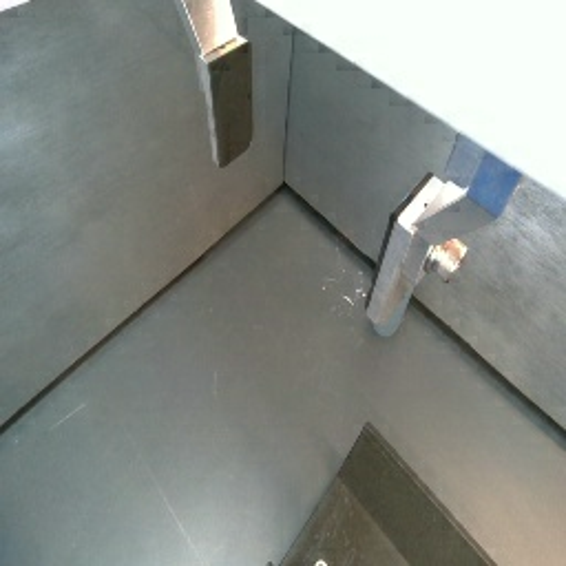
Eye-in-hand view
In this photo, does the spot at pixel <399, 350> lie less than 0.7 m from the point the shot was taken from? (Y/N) Y
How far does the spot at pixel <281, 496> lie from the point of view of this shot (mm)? 261 mm
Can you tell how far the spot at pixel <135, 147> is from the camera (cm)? 32.2 cm
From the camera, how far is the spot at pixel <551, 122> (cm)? 6.0 cm
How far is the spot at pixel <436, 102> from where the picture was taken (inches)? 2.8 in
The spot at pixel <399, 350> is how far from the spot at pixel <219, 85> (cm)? 25.9 cm
